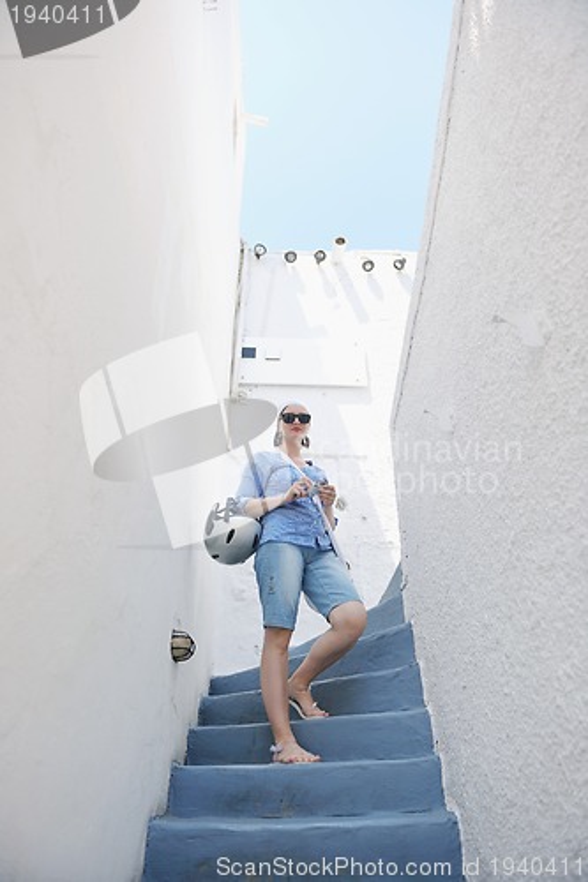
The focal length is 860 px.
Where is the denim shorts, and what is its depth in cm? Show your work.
Pixel: (297, 579)
Endpoints: (258, 581), (352, 583)
Size in the image = √((352 - 258)² + (583 - 581)²) = 94 px
Actual size ≈ 41.3 cm
Distance = focal length · actual size / size in the image = 860 · 41.3 / 94 = 377.9 cm
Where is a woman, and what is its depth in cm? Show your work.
Pixel: (294, 574)
Endpoints: (290, 404), (304, 761)
Size in the image = √((304 - 290)² + (761 - 404)²) = 357 px
Actual size ≈ 159.8 cm
Distance = focal length · actual size / size in the image = 860 · 159.8 / 357 = 385.0 cm
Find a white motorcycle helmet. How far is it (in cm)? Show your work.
Pixel: (230, 535)
Endpoints: (218, 503), (242, 561)
Size in the image = √((242 - 218)² + (561 - 503)²) = 63 px
Actual size ≈ 28.3 cm
Distance = focal length · actual size / size in the image = 860 · 28.3 / 63 = 386.3 cm
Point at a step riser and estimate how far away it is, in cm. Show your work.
Pixel: (306, 789)
Endpoints: (172, 792), (440, 785)
Size in the image = √((440 - 172)² + (792 - 785)²) = 268 px
Actual size ≈ 100.7 cm
Distance = focal length · actual size / size in the image = 860 · 100.7 / 268 = 323.1 cm
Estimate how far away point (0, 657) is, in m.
2.093
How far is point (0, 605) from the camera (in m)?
2.101
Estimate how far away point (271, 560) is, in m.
3.787
